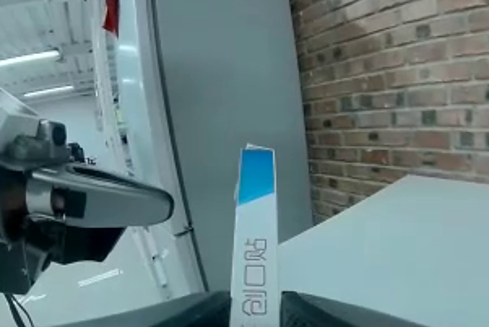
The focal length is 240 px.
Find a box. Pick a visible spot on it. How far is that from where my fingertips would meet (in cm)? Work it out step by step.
Where the fingertips would meet: at (241, 291), depth ~ 10.7 cm
Box: at (255, 290), depth ~ 10.3 cm
Forward = object depth - fingertip depth = 10.3 - 10.7 = -0.4 cm
Right of the fingertips ~ 0.7 cm
Down from the fingertips ~ -0.2 cm
Distance = sqrt(forward**2 + right**2 + down**2) = sqrt((-0.4)**2 + 0.7**2 + (-0.2)**2) = 0.8 cm
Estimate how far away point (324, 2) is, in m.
0.756
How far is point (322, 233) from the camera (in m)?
0.434
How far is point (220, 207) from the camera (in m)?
0.730
